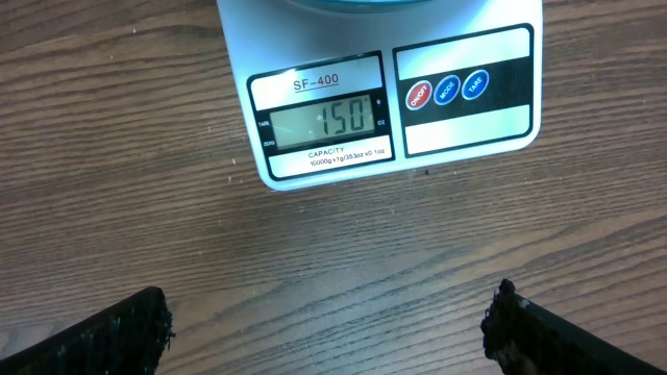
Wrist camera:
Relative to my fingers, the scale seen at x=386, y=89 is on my right.
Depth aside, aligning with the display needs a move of 0.00 m to the right and 0.03 m up.
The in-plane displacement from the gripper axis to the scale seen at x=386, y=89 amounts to 0.03 m to the right and 0.04 m up.
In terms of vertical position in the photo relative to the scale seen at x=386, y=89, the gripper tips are further down.
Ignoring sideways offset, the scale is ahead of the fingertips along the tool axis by 0.10 m.
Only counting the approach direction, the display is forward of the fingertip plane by 0.10 m.
